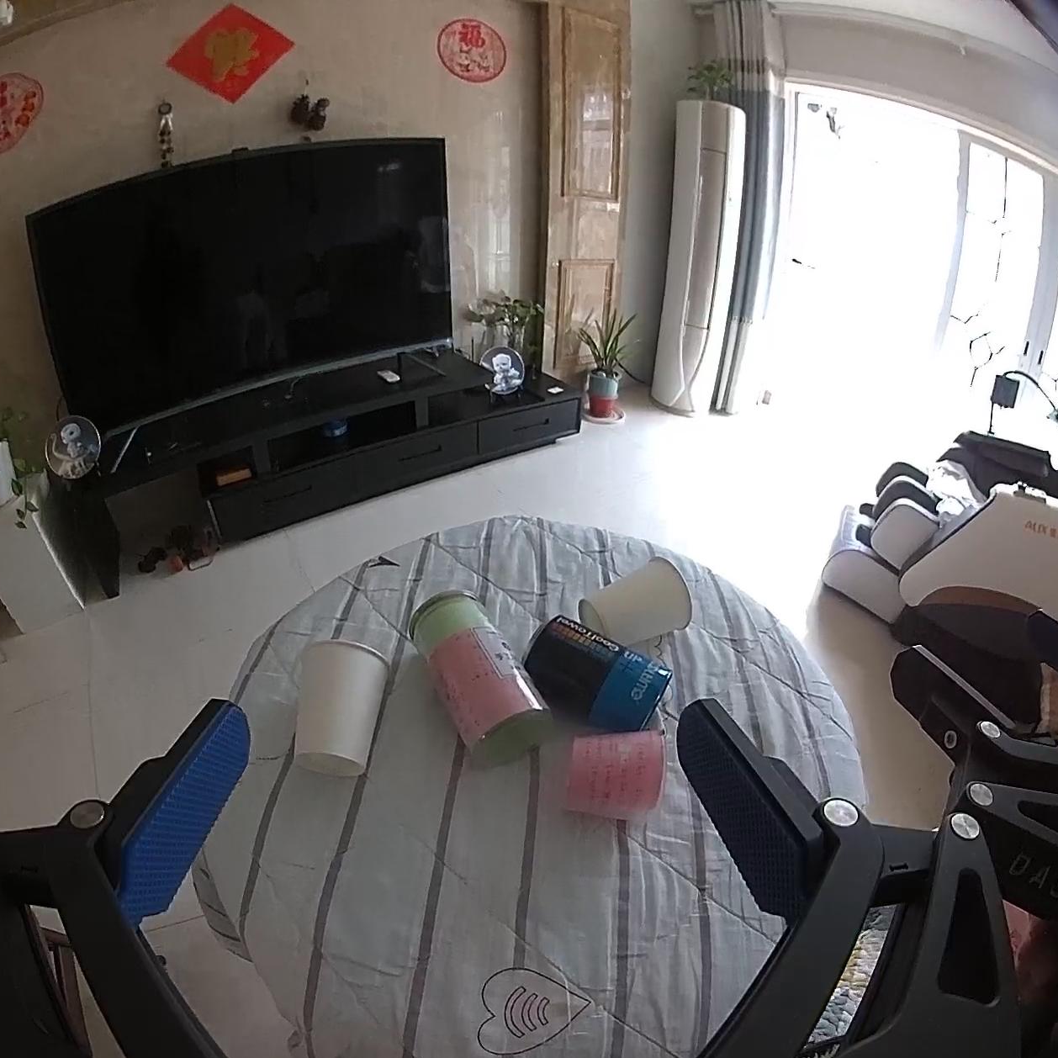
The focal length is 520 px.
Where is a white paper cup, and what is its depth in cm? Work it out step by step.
Location: (337, 707)
Edge pixels: (296, 702), (379, 713)
Size in the image = √((379 − 296)² + (713 − 702)²) = 84 px
Real size ≈ 6.2 cm
Distance = focal length × real size ÷ size in the image = 520 × 6.2 ÷ 84 = 38.4 cm
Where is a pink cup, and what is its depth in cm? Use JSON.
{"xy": [615, 770], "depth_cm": 31.2}
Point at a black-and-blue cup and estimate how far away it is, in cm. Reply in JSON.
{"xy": [598, 678], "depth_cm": 37.1}
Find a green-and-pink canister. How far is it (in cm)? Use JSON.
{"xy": [480, 686], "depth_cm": 36.1}
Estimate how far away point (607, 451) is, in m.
2.209
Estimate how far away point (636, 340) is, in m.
2.610
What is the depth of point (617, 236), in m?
2.098
